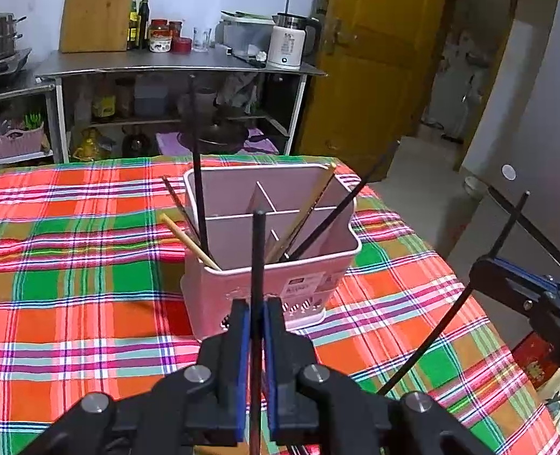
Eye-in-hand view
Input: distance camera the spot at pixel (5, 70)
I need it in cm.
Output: 73.9 cm
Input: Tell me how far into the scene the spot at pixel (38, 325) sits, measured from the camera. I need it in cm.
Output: 25.6 cm
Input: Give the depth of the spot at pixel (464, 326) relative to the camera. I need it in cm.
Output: 37.2 cm
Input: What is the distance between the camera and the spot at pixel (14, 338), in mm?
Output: 236 mm
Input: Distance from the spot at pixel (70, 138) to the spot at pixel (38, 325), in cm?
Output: 126.3 cm
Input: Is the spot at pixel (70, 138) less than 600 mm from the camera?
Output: no
